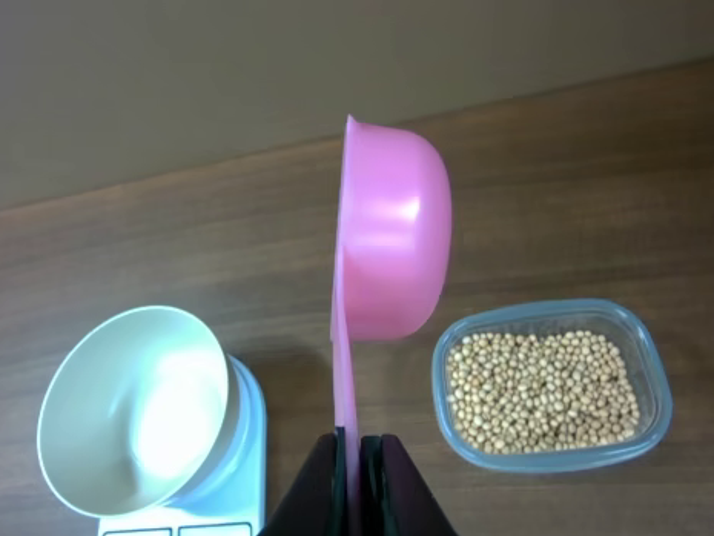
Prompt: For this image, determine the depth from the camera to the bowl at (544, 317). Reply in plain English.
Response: About 387 mm from the camera.

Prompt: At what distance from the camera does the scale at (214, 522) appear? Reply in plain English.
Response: Depth: 416 mm.

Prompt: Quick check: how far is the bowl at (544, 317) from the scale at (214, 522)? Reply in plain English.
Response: It comes to 320 mm.

